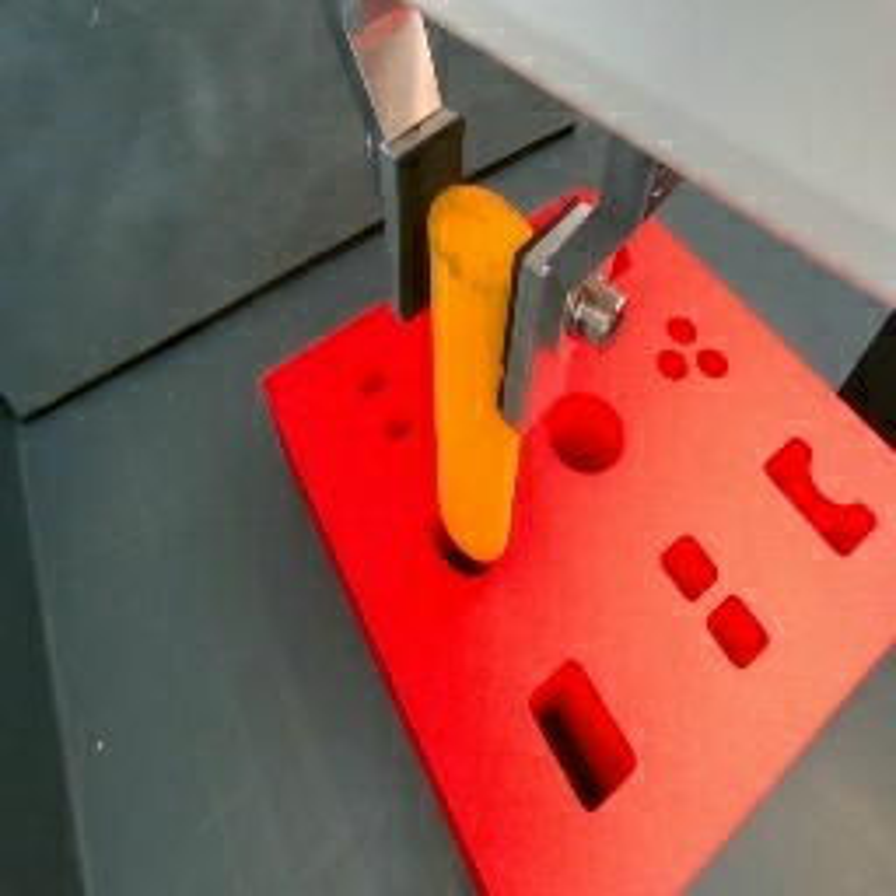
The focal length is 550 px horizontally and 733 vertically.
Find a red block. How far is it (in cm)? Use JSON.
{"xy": [596, 708], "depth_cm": 20.7}
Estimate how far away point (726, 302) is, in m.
0.288
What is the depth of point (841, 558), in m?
0.224
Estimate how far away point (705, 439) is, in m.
0.251
